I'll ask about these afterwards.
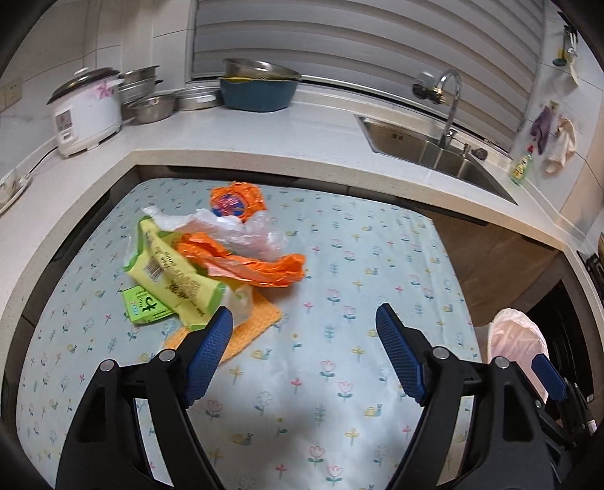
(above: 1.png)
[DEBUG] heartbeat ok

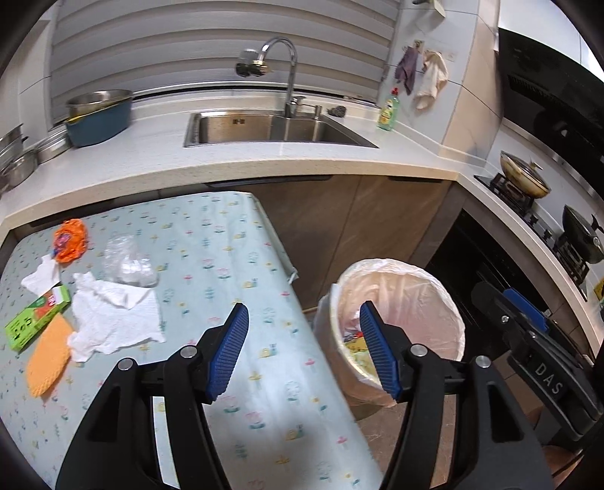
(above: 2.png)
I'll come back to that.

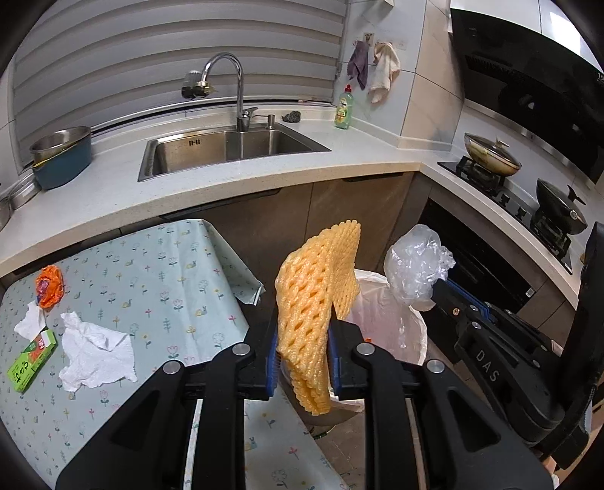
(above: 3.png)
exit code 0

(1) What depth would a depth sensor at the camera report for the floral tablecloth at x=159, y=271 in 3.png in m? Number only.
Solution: 0.345
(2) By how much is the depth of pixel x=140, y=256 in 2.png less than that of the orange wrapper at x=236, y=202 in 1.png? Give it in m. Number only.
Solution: 0.117
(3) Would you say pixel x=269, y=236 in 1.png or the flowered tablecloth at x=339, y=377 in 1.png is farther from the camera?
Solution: pixel x=269, y=236 in 1.png
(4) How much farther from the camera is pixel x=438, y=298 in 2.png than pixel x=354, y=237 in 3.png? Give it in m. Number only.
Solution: 0.216
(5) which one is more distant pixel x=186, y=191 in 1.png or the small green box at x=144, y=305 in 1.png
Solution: pixel x=186, y=191 in 1.png
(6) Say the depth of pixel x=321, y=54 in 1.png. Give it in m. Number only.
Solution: 0.699
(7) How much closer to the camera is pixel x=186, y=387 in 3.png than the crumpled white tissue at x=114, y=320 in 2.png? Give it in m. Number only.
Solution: 0.154
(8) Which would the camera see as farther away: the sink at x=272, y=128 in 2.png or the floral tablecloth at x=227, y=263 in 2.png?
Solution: sink
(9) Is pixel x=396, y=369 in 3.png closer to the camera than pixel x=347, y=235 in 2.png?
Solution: yes
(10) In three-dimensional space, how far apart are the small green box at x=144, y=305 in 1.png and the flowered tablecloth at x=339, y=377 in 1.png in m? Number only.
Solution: 0.234
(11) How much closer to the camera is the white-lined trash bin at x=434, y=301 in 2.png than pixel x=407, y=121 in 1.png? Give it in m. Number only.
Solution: 0.428
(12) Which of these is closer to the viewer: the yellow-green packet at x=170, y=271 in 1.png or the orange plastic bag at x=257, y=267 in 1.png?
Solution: yellow-green packet
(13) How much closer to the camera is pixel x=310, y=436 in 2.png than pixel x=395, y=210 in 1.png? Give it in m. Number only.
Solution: 0.285
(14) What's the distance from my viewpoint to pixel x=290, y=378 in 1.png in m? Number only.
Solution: 0.211
